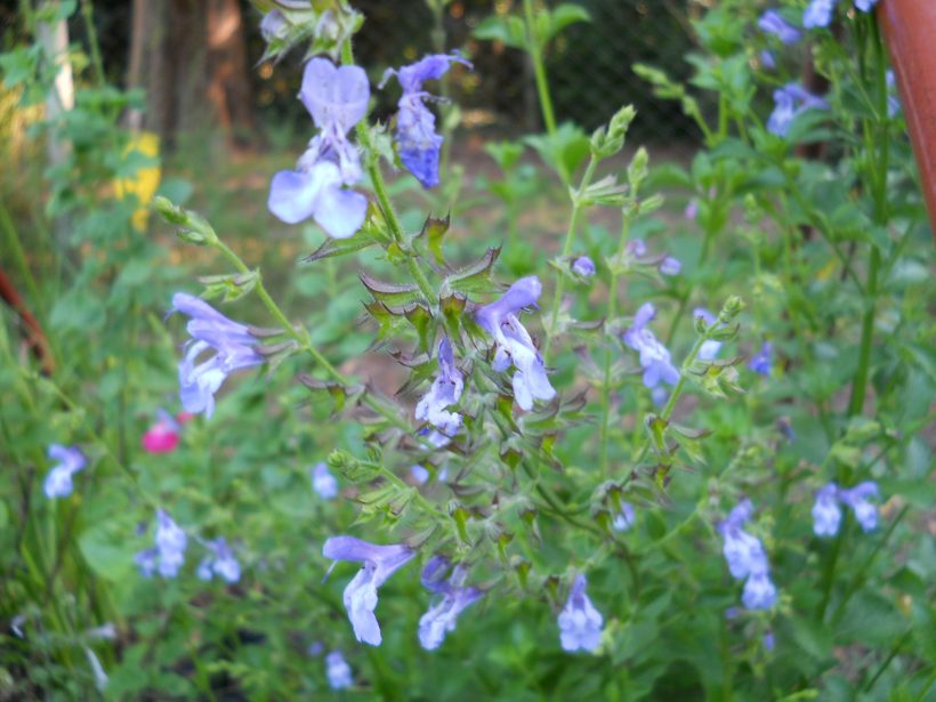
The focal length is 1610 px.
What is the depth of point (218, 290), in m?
0.56
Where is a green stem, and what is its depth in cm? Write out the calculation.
Location: (879, 219)
Endpoints: (858, 411), (872, 17)
Size in pixels = sqrt((872 - 858)**2 + (411 - 17)**2) = 394 px
Physical size ~ 17.0 cm
Distance from the camera = focal length * physical size / size in pixels = 1610 * 17.0 / 394 = 69.5 cm
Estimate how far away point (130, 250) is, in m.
0.88
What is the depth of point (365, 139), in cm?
49.7
